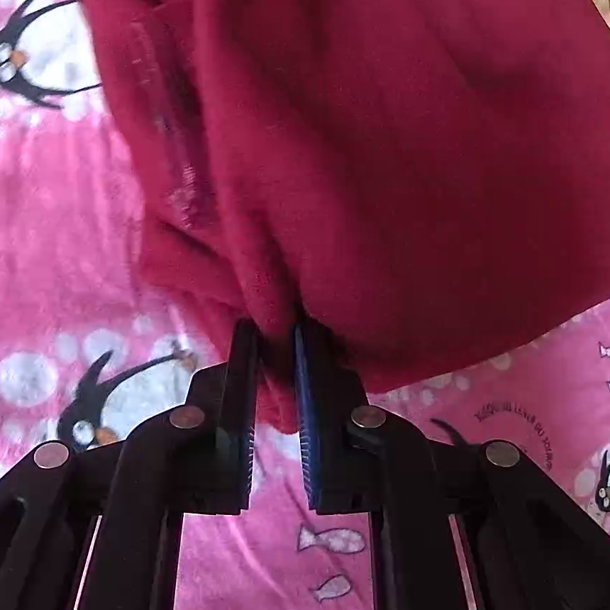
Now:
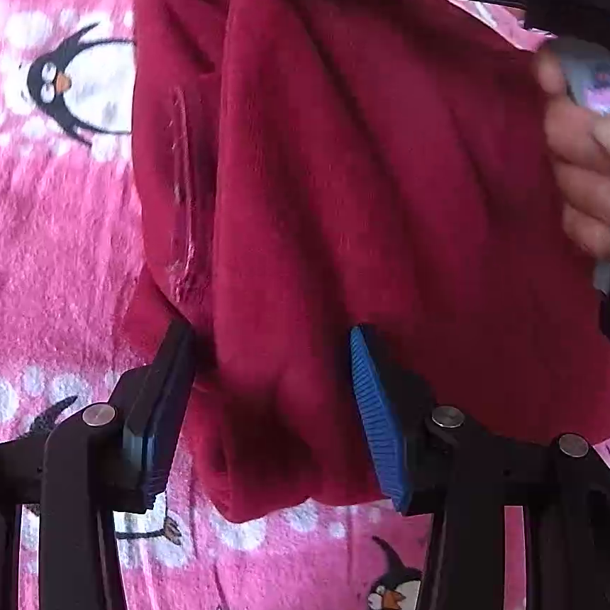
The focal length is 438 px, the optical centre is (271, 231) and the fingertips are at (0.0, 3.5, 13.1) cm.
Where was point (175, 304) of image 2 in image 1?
[186, 231]
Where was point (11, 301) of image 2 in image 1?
[25, 278]
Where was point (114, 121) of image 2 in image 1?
[78, 79]
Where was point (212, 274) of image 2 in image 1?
[217, 193]
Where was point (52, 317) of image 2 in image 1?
[67, 281]
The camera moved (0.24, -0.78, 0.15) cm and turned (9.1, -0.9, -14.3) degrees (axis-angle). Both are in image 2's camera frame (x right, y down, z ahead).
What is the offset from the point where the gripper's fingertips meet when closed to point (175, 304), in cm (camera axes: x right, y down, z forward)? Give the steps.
Match in image 1: (186, 231)
Lens distortion: too large to triangulate
Depth: about 12.6 cm
Right of the camera = (x - centre x) * depth / focal length = (175 - 271) * 12.6 / 438 = -2.8 cm
Down from the camera = (y - centre y) * depth / focal length = (304 - 231) * 12.6 / 438 = 2.1 cm
From the fingertips = (right, down, depth) - fingertips = (-2.8, 2.1, 12.6) - (0.0, 3.5, 13.1) = (-2.8, -1.4, -0.5) cm
Would the fingertips close on that exact spot? maybe
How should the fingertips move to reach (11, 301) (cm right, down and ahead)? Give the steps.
Match in image 1: (25, 278)
Lens distortion: too large to triangulate
Depth: about 11.8 cm
Right of the camera: about -8.1 cm
Down from the camera: about 2.2 cm
From the fingertips = (right, down, depth) - fingertips = (-8.1, 2.2, 11.8) - (0.0, 3.5, 13.1) = (-8.1, -1.3, -1.3) cm
Would the fingertips close on that exact spot? no
